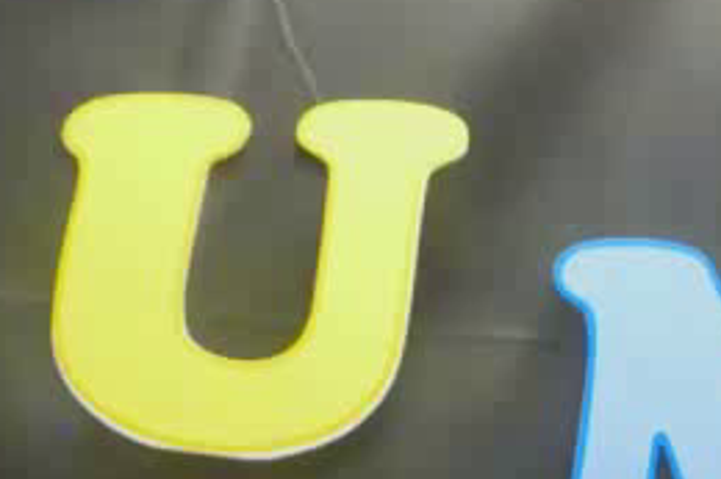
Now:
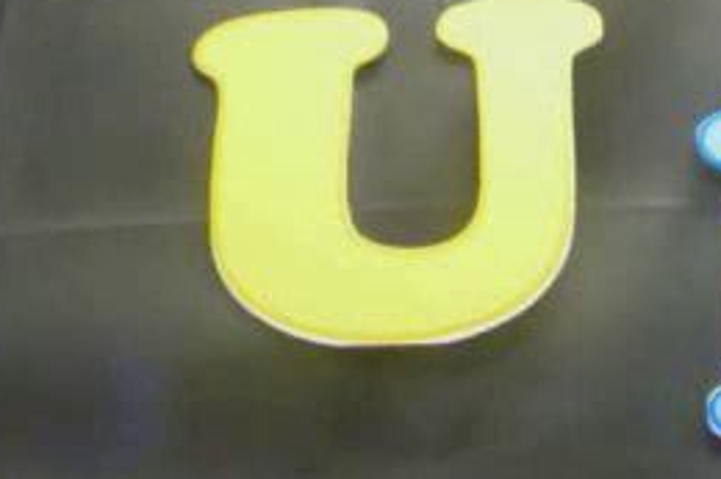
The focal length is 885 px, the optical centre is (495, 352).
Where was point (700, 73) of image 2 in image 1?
[575, 195]
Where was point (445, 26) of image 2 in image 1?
[306, 126]
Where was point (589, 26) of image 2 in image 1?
[454, 139]
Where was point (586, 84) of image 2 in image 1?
[444, 202]
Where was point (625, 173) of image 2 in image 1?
[478, 298]
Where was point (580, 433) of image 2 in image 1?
out of view
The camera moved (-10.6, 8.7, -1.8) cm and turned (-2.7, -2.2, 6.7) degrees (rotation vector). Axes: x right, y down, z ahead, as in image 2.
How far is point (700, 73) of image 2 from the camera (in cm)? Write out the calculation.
Same point in image 1: (575, 195)
Lens distortion: too large to triangulate
Depth ≈ 71.6 cm
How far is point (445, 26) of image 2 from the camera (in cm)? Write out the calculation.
Same point in image 1: (306, 126)
Lens distortion: too large to triangulate
Depth ≈ 71.2 cm
